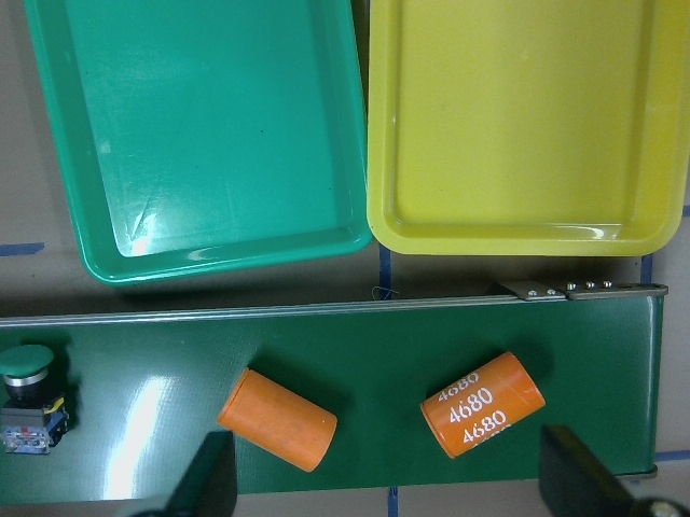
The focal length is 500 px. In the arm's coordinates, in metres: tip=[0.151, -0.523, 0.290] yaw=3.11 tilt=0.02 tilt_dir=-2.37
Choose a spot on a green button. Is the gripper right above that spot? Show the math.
Green button: at (19, 361)
Where the gripper would land: (360, 304)
Error right in the image ≈ -0.258 m
Error up in the image ≈ -0.035 m
Image right, in the arm's axes = (cos(yaw), sin(yaw)) = (cos(3.11), sin(3.11)) = (-1.000, 0.032)
Image up, in the arm's axes = (-sin(yaw), cos(yaw)) = (-0.032, -1.000)
Move = error right × image right + error up × image up = -0.258 × (-1.000, 0.032) + (-0.035) × (-0.032, -1.000) = (0.259, 0.027) m
Goal = tip + move = (0.151, -0.523) + (0.259, 0.027) = (0.410, -0.496) m
Length of the move = √(0.259² + 0.027²) = 0.260 m
Lined up (within 0.02 m)? 0.260 ≥ 0.02, so no
